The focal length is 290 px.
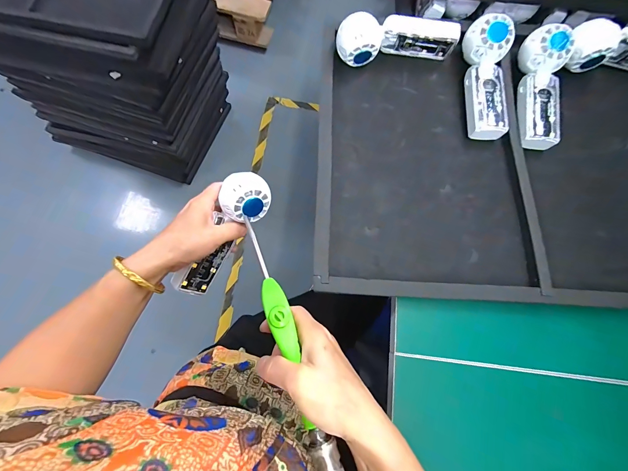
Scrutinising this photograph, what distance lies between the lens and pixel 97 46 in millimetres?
672

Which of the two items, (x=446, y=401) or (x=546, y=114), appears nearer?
(x=546, y=114)

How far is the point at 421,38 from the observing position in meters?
0.415

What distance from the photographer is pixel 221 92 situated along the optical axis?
4.040 feet

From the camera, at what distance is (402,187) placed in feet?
1.273

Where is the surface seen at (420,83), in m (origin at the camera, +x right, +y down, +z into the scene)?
(0.166, -0.238, 0.445)

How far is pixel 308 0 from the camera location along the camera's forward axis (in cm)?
167.3

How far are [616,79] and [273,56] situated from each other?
137.9 cm

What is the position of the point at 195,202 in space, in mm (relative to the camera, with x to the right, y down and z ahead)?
(-140, -39, 339)

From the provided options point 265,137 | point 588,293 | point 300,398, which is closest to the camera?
point 300,398

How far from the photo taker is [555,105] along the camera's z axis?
0.404 meters

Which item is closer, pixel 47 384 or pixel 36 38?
pixel 47 384

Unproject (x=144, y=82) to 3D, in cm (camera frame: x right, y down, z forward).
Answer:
(-45.3, -40.9, 76.3)

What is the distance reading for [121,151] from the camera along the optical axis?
3.647 feet

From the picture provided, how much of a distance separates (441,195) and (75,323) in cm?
43.5

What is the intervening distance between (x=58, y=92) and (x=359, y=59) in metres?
1.028

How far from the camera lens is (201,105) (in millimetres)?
1103

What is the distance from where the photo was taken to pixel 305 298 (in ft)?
1.979

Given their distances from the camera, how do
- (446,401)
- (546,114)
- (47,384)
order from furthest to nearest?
(446,401)
(546,114)
(47,384)

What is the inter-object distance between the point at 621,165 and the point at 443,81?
27.9cm

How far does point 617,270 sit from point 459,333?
0.682ft

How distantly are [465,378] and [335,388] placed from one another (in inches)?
14.24

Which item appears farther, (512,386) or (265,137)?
(265,137)
